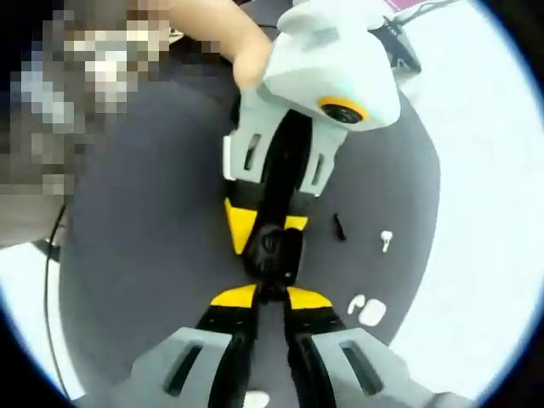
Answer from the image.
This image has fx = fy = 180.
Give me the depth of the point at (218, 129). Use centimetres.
15.6
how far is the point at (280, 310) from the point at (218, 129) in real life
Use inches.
8.0
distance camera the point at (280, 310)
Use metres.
0.178
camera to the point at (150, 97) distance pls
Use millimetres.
129
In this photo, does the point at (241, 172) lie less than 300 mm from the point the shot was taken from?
yes
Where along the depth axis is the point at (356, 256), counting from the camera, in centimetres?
21.9
